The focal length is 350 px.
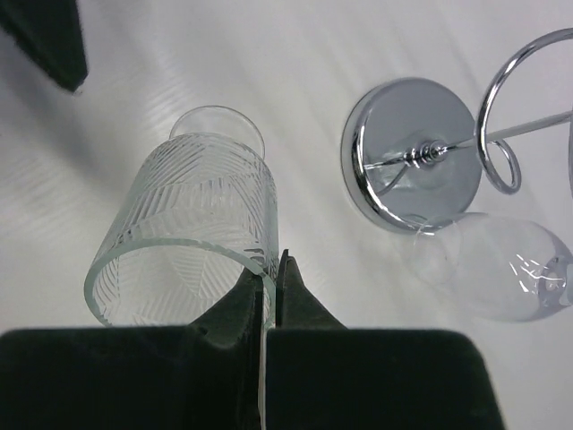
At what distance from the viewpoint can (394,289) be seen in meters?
0.336

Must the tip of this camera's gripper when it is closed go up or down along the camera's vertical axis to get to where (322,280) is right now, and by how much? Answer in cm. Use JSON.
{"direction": "down", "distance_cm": 3.7}

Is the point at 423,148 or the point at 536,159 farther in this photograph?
the point at 536,159

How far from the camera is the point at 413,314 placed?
0.342 metres

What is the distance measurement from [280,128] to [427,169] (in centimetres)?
13.9

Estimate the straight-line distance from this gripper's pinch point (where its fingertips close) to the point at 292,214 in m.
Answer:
0.157

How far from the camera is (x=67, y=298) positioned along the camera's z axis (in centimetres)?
25.4

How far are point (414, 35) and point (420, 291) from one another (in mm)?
251

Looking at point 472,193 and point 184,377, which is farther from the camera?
point 472,193

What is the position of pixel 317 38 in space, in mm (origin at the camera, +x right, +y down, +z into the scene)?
(25, -159, 310)

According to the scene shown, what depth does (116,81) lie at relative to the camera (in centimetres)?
26.3

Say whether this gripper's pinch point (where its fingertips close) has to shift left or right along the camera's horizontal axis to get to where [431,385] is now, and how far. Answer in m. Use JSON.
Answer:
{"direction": "right", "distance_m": 0.018}

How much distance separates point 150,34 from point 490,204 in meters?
0.360

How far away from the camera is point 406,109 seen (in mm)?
317

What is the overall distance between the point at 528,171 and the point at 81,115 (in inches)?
17.32

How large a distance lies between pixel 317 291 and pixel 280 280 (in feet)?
0.680

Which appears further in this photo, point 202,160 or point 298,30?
point 298,30

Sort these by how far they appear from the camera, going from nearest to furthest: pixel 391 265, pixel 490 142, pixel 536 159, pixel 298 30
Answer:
pixel 298 30, pixel 391 265, pixel 490 142, pixel 536 159

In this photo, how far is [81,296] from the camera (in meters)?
0.257

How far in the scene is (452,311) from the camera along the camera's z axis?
14.03 inches

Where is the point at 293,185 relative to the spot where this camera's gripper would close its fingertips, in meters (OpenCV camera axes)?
(0.010, -0.046, 0.156)

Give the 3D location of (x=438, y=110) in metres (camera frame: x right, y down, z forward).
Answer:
(0.139, -0.099, 0.326)

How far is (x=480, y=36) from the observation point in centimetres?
36.4

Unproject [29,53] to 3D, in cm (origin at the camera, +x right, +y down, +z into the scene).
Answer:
(-8.5, -5.4, 11.5)

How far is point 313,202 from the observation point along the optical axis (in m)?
0.310

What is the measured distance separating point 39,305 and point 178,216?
0.210m

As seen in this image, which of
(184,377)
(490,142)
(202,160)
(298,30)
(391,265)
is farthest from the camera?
(490,142)
